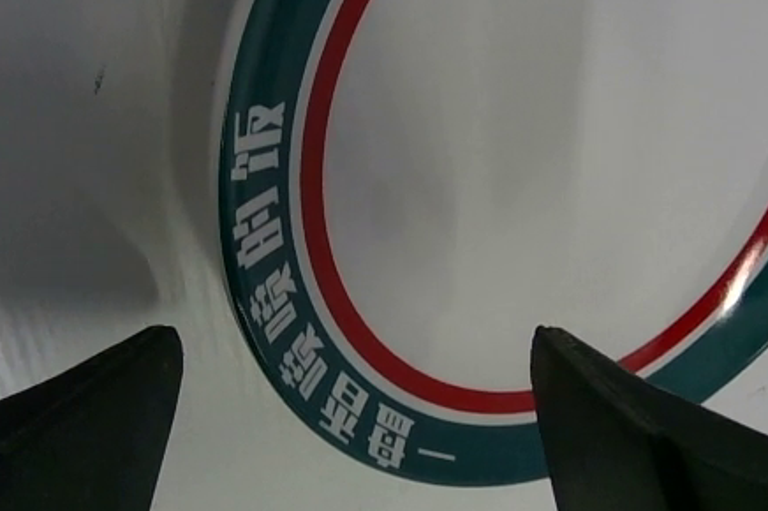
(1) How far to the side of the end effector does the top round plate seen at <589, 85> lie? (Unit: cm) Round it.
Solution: 6 right
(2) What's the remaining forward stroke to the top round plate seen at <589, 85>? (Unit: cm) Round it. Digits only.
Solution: 6
